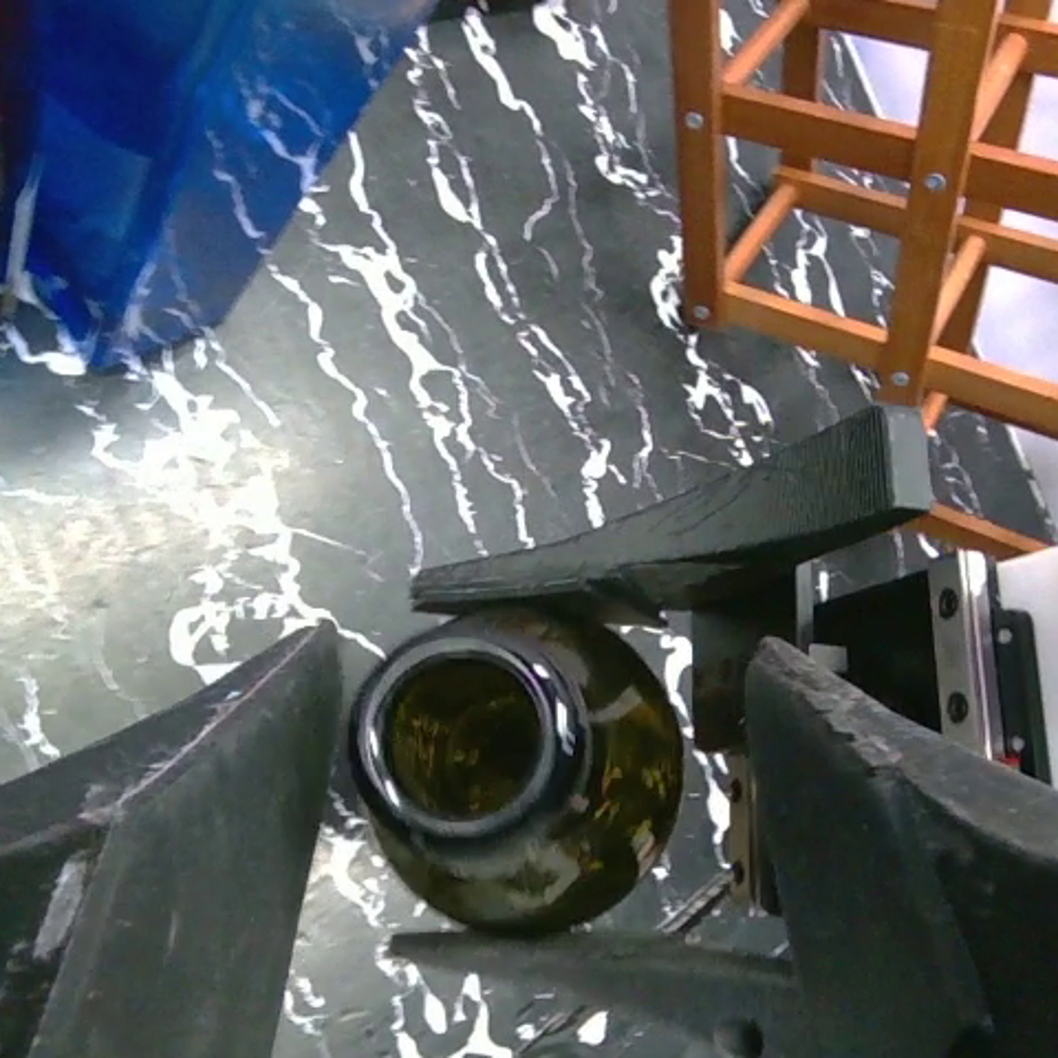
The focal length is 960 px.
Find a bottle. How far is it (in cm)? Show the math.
Position in the image: (512, 726)
Endpoints: (462, 617), (583, 920)
Size in the image = √((583 - 462)² + (920 - 617)²) = 326 px
True size ≈ 6.7 cm
Depth = focal length · true size / size in the image = 960 · 6.7 / 326 = 19.7 cm
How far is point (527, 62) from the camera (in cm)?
47.2
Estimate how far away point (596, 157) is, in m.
0.485
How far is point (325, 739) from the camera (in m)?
0.140
